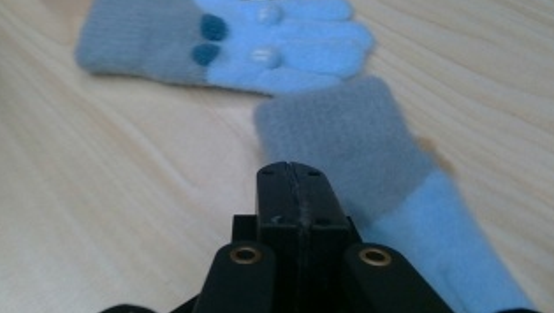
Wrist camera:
Checking: how far is point column 29, row 227 from my camera right now? (Unit: millimeters) Leave out the unit.
Answer: 143
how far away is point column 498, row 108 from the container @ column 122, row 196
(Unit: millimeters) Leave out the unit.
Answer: not in the image
Is the blue knit glove @ column 387, row 192 nearer than 300 mm to the camera or not?
Answer: yes
